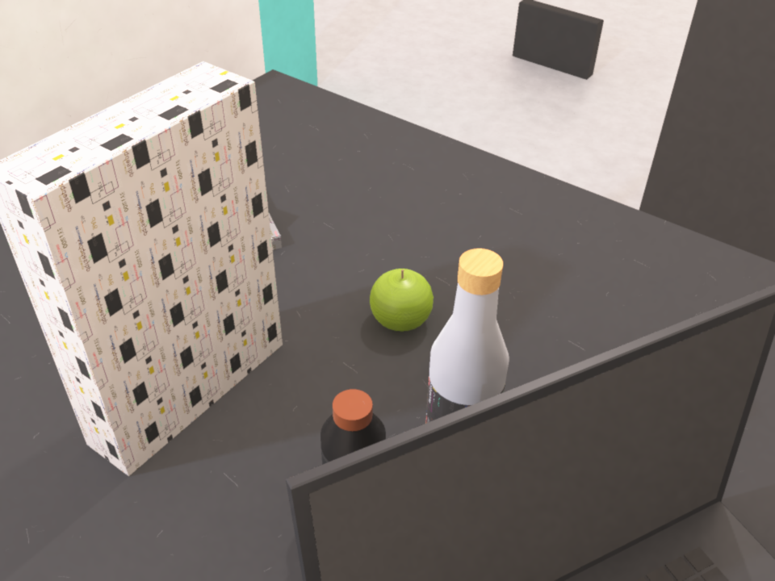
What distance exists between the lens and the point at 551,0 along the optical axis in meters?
3.87

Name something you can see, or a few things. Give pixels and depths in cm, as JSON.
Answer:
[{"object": "box", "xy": [148, 257], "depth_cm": 59.3}]

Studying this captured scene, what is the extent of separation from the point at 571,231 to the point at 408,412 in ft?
1.14

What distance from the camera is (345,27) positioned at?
360.5cm

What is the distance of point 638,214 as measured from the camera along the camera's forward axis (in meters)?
0.98

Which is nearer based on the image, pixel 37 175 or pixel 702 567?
pixel 37 175

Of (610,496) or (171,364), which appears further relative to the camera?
(171,364)

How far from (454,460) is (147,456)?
34.5 centimetres

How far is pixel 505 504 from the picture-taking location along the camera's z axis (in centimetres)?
51.0

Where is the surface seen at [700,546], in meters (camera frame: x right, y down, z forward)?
(0.248, 0.204, 0.628)

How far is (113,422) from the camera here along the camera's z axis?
0.64 m

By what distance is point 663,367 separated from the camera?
0.51 metres

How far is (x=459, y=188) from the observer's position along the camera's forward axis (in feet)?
3.33

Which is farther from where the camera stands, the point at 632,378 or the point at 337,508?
the point at 632,378

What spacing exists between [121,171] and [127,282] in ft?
0.29

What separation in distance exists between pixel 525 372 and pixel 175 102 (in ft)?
1.36

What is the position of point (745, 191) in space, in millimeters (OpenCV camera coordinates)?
(910, -251, 2010)

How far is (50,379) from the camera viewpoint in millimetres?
765
